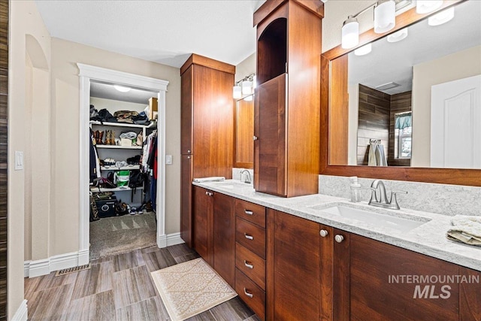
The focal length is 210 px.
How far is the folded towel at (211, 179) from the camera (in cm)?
260.2
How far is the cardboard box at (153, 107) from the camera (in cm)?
354.6
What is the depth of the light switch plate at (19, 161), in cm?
141.3
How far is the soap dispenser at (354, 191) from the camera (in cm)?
142.2
